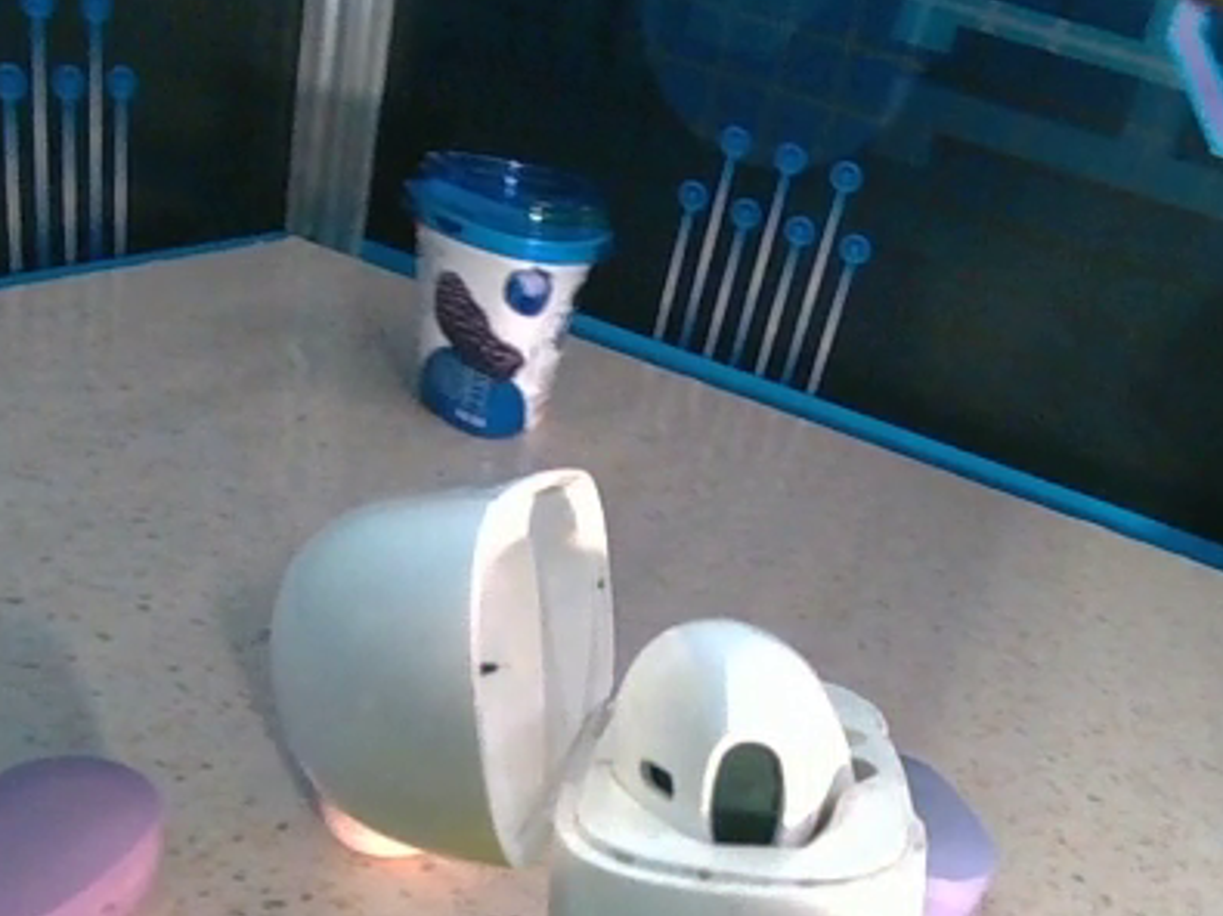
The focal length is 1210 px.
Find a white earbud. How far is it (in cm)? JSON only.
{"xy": [726, 741], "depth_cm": 6.1}
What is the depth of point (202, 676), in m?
0.359
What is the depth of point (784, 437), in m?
0.674
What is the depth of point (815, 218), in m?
0.742
